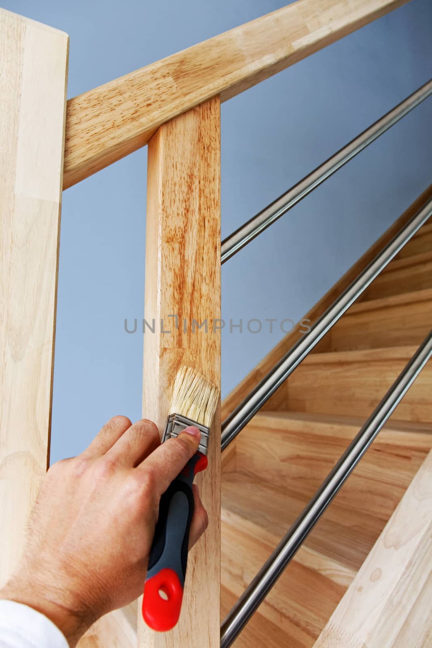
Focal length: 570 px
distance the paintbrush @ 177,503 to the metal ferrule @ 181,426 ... 11 centimeters
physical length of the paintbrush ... 21 centimeters
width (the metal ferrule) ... 5 centimeters
